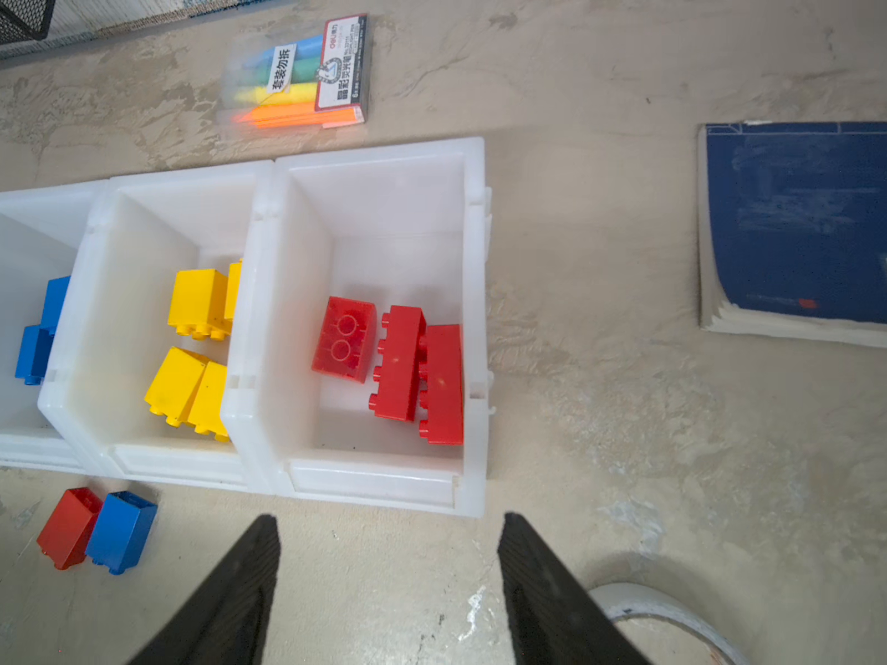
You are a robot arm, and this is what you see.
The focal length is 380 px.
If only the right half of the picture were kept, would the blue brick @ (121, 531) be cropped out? Yes.
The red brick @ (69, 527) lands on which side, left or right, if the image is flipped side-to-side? Right.
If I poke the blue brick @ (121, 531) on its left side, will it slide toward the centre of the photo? Yes.
